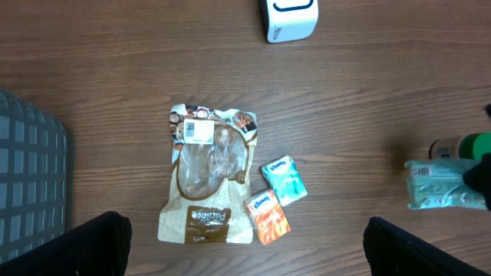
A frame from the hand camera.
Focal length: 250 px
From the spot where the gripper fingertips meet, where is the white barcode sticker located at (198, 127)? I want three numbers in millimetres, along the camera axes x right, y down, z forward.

(-79, -52, 315)

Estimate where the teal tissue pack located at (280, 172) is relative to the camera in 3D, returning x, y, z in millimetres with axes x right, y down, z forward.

(55, 56, 413)

